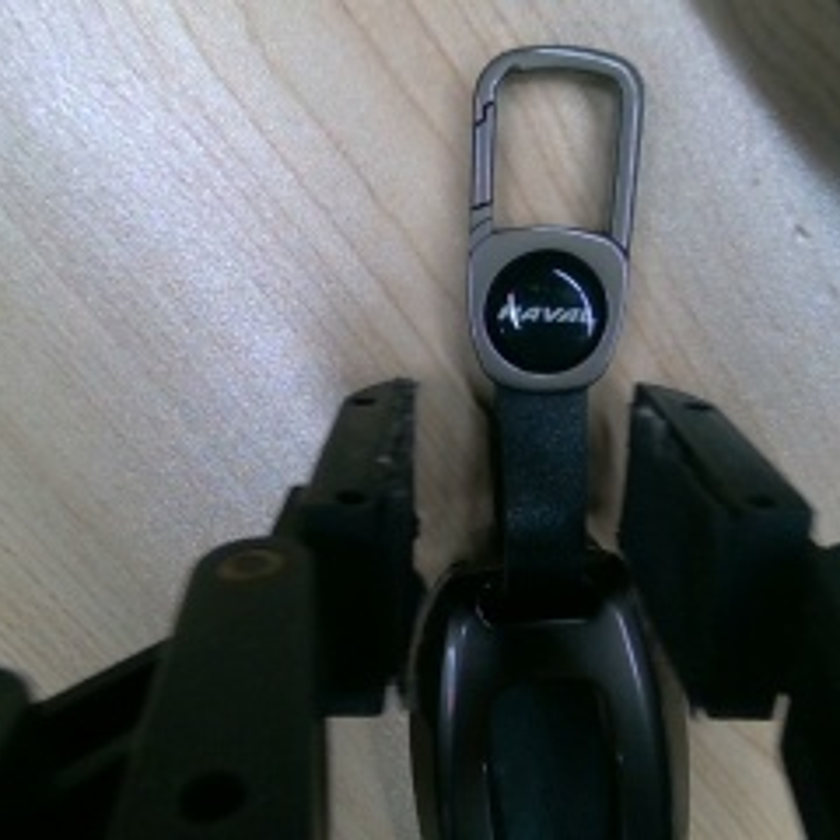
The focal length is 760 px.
Edge to edge, the grey carabiner keychain @ (x=547, y=271) spans 2.1 cm.
Along the camera's viewing axis, the grey carabiner keychain @ (x=547, y=271) is 8.2 cm out.
